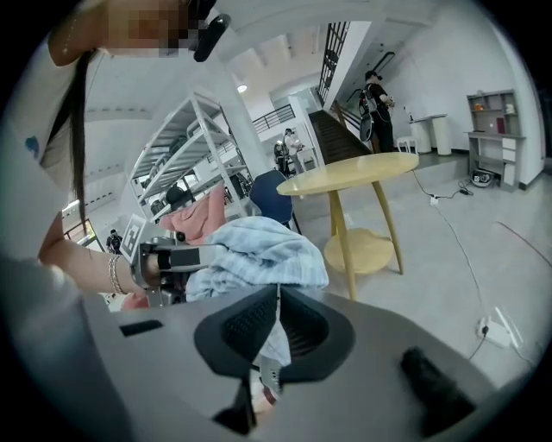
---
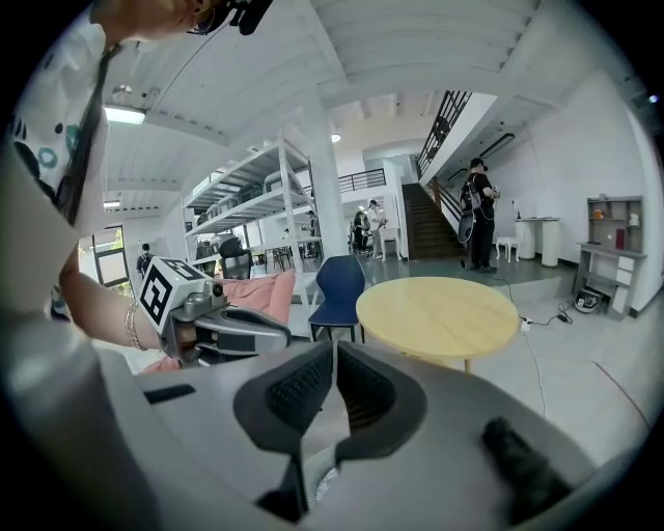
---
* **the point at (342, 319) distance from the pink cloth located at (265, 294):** 0.6 m
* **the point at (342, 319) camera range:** 1.1 m
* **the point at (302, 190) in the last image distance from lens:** 1.4 m
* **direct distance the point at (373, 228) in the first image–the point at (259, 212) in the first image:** 1.2 m
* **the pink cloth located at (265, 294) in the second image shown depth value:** 0.7 m
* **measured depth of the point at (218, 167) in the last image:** 2.1 m
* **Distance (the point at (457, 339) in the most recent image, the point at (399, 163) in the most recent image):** 8.3 m
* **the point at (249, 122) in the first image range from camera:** 1.3 m
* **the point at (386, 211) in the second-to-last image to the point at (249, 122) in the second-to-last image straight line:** 1.7 m
